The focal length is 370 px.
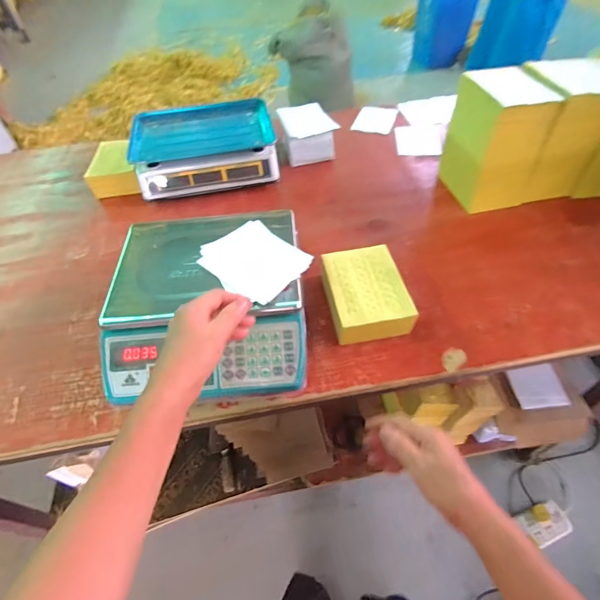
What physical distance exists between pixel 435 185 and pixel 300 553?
117.7 cm

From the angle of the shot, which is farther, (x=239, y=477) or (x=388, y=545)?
(x=388, y=545)

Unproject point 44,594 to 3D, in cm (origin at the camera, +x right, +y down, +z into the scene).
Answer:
(-17.2, 19.9, 24.8)

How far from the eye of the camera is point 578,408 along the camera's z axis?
2.764ft

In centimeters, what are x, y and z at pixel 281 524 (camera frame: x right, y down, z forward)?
(-6.2, 74.3, 121.7)

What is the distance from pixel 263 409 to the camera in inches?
21.52

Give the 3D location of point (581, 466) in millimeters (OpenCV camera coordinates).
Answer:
(926, 546, 1209)

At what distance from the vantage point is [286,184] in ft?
2.846

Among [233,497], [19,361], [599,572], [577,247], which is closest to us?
[19,361]

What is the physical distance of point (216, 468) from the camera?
971mm

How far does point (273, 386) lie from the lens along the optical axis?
528 mm

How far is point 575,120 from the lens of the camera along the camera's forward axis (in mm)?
660

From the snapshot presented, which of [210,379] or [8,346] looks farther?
[8,346]

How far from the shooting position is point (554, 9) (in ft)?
5.687

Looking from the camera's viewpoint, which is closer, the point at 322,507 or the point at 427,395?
the point at 427,395

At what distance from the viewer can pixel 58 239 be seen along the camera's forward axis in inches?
31.62

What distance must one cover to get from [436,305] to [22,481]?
52.66 inches

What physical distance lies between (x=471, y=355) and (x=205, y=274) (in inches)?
17.11

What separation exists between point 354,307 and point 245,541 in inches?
39.44

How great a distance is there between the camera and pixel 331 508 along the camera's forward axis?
124.2cm

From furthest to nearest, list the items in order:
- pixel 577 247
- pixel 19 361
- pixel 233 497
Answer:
pixel 233 497 > pixel 577 247 > pixel 19 361

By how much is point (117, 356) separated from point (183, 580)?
0.922 m

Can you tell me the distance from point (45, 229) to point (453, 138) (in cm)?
92.2
